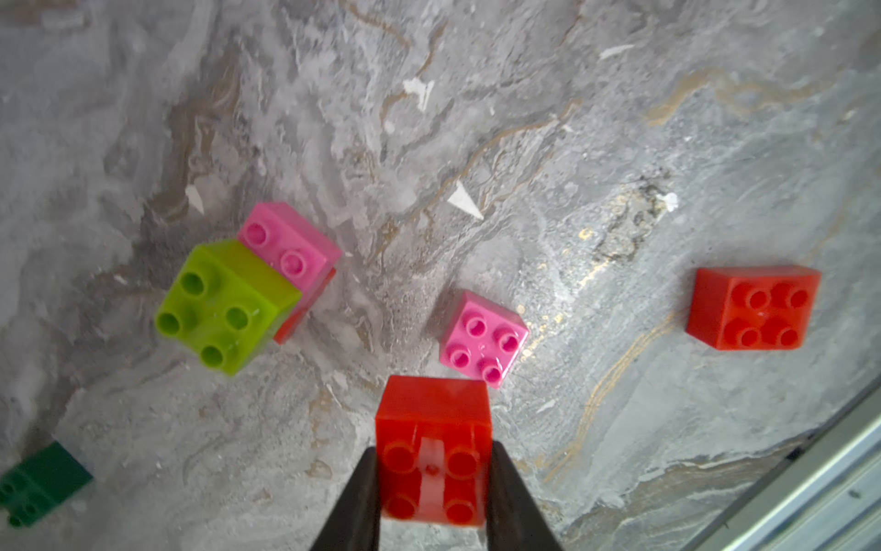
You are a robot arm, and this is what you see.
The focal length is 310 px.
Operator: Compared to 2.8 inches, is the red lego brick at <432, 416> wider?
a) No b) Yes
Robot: a
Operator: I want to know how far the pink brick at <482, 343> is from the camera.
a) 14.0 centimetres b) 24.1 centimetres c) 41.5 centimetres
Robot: a
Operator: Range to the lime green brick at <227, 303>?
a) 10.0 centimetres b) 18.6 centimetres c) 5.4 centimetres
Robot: a
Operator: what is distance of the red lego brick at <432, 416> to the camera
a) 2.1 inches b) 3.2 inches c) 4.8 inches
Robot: b
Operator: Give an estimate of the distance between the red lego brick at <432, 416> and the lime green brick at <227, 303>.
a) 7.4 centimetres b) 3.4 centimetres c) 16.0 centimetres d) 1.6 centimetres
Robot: a
